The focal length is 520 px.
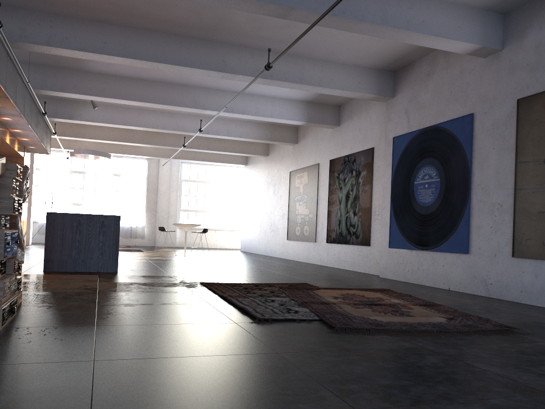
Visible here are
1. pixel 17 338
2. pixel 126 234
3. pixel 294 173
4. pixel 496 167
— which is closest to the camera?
pixel 17 338

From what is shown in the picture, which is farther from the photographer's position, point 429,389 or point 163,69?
point 163,69

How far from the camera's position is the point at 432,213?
8.51 metres

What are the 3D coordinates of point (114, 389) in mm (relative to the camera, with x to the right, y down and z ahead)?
(-742, 872, 2444)

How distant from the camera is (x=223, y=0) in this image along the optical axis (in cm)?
619

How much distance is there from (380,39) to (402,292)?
4080 mm

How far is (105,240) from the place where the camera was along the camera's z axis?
8.78 meters

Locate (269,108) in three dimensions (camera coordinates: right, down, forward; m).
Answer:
(-0.06, -2.24, 12.23)

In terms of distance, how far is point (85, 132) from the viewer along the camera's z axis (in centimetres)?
1646

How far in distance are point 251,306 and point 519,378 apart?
274cm

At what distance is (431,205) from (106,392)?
7.09 metres

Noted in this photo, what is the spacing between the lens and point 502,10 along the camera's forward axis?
23.3 feet

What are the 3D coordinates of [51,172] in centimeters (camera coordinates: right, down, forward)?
(-891, -129, 2133)

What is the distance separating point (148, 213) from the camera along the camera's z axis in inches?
883

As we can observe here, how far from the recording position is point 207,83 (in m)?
11.4

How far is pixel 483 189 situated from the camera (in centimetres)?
738

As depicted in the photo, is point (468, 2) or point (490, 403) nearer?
point (490, 403)

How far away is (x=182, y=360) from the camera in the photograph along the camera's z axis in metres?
3.02

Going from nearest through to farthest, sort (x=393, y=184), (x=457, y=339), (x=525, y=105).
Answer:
(x=457, y=339), (x=525, y=105), (x=393, y=184)

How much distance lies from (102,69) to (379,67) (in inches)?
221

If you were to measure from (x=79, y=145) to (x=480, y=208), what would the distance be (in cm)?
1553

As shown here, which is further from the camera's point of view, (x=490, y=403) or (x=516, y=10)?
(x=516, y=10)

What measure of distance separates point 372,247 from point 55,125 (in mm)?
9678
